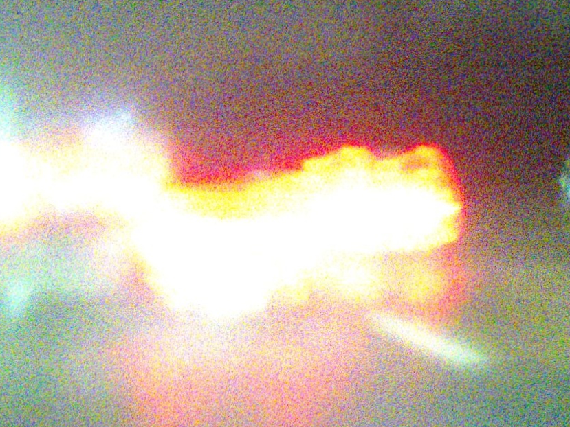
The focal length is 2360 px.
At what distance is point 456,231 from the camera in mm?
37827

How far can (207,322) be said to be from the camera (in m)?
20.1

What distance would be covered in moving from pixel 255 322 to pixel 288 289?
397 millimetres

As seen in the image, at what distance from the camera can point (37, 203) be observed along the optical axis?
62.7 metres

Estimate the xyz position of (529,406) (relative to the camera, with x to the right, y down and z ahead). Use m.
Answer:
(1.56, 1.22, 15.15)

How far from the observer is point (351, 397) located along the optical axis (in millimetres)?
15315

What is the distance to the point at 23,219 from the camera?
62630mm

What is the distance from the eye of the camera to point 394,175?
37.7 m

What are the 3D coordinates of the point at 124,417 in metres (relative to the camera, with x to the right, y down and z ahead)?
(-0.98, 1.24, 14.35)

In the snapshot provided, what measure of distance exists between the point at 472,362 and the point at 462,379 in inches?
73.0

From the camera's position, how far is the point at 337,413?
577 inches

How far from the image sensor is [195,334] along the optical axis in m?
20.3

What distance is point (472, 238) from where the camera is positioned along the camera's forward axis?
38.0m

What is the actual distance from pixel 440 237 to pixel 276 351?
1832 centimetres

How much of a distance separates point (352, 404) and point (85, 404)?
1722 millimetres

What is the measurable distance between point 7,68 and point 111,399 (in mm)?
47615

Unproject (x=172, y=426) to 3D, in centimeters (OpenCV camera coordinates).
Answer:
(-66, 124, 1380)

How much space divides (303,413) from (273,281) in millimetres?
5436
